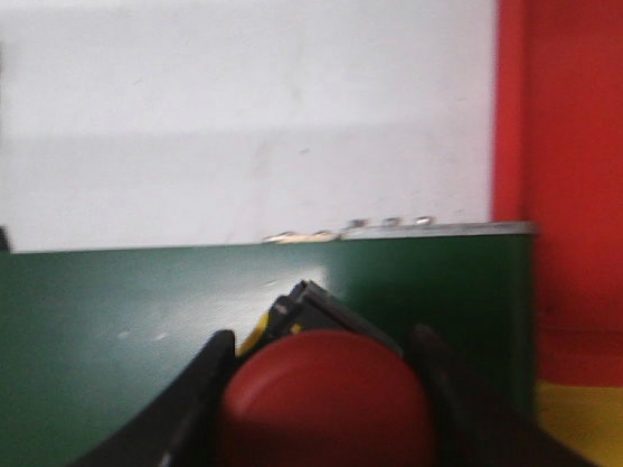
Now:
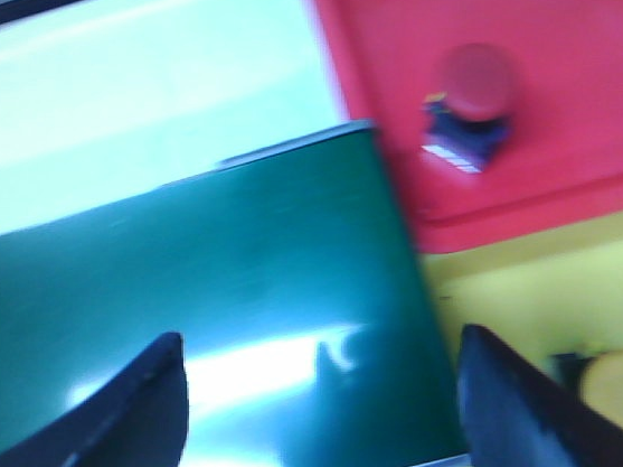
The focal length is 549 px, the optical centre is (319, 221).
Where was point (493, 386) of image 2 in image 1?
on the gripper
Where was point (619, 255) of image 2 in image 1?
out of view
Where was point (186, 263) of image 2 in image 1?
hidden
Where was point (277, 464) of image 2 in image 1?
out of view
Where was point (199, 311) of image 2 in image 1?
hidden
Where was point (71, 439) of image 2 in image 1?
on the gripper
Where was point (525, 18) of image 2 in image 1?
out of view
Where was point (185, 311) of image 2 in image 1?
hidden
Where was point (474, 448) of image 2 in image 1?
on the gripper
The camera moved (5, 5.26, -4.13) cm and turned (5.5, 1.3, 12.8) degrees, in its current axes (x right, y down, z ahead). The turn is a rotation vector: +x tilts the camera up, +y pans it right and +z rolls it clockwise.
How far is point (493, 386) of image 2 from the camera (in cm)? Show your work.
In image 1: it moves with the camera, so can't triangulate
Depth ≈ 9.4 cm
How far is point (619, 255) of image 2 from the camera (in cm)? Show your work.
In image 1: out of view, so can't triangulate
Depth ≈ 30.6 cm
